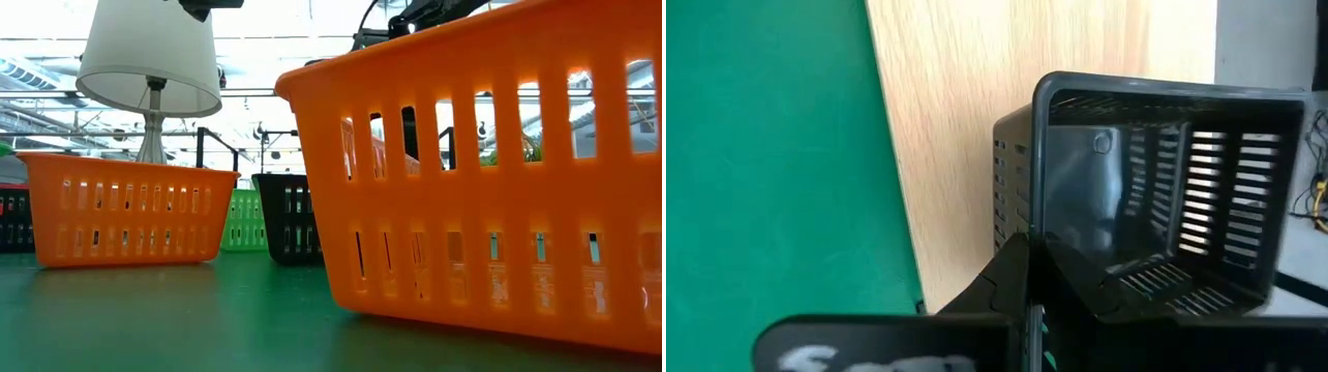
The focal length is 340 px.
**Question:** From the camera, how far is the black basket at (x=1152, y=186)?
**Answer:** 19.6 centimeters

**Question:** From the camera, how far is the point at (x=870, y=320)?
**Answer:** 3.5 centimeters

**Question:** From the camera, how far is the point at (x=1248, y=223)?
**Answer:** 17.2 centimeters

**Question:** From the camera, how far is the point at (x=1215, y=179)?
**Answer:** 18.5 centimeters

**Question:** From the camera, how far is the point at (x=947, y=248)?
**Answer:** 16.1 centimeters

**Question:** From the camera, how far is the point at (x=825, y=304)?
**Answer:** 18.6 centimeters

